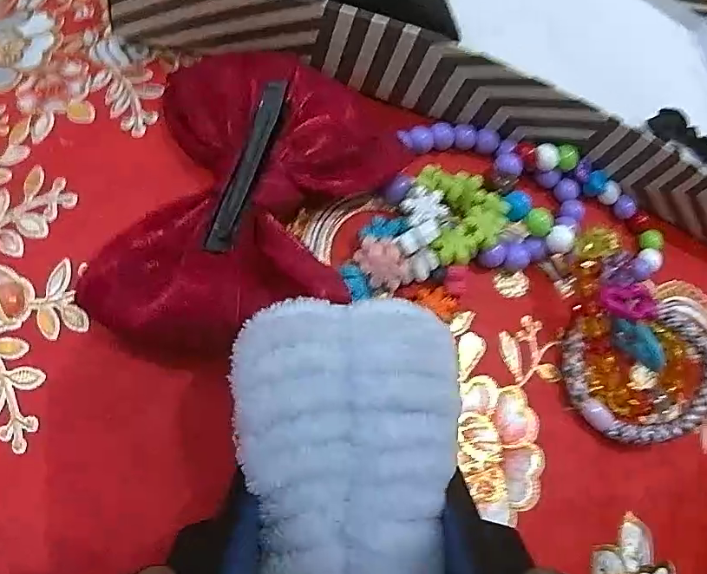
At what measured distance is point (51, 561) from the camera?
0.351 ft

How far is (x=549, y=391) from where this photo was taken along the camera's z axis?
160 millimetres

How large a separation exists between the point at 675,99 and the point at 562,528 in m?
0.249

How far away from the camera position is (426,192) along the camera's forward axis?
15.2 centimetres

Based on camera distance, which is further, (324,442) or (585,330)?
(585,330)

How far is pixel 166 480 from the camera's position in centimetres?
12.3

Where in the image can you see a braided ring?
(640,378)

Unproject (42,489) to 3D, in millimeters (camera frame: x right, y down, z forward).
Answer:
(-80, 50, 114)

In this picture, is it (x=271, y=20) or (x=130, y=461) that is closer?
(x=130, y=461)

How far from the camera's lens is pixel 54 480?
0.379 feet

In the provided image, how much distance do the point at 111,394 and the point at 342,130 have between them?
0.100 m

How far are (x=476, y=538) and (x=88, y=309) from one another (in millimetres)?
109

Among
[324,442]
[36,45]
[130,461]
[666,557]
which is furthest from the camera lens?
[36,45]

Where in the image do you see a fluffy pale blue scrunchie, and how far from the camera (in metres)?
[345, 447], 0.101 metres

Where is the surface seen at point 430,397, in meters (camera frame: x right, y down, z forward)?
(0.016, 0.022, 0.105)

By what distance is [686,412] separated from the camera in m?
0.154

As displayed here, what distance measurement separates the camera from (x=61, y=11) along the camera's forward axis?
0.179 metres

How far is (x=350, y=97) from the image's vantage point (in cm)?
16.5

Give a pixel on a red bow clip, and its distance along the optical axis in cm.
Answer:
(232, 222), 13.5 cm

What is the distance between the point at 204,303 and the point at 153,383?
1.06 inches
